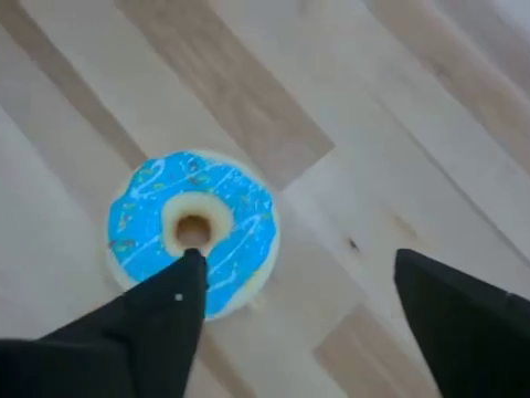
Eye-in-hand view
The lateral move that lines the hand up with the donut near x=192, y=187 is 4.6 cm left.
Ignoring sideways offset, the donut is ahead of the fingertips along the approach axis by 6.4 cm.
